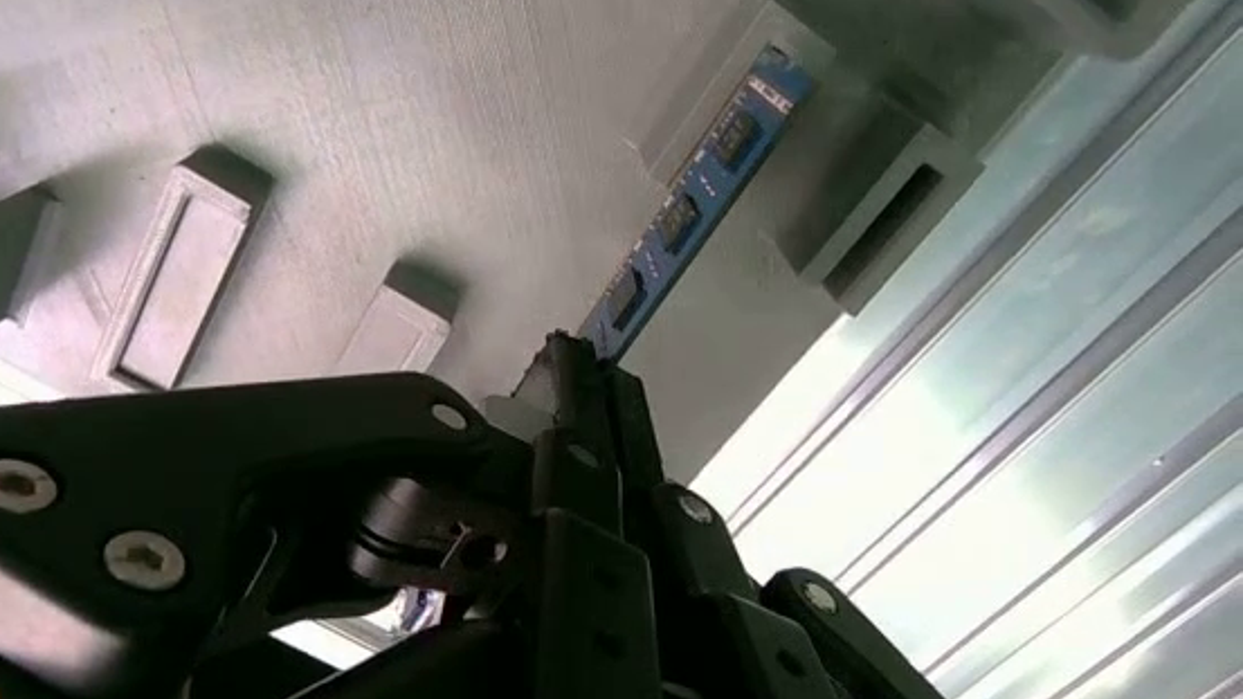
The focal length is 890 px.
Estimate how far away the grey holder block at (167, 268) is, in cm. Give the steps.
Physical span ≈ 1.9 cm
Opposite edges: (138, 255), (221, 293)
Apparent span = √((221 − 138)² + (293 − 255)²) = 91 px
Depth = focal length × physical span / apparent span = 890 × 1.9 / 91 = 18.6 cm
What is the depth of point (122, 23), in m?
0.17
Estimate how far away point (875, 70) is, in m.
0.17
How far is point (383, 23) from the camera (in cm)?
17.2
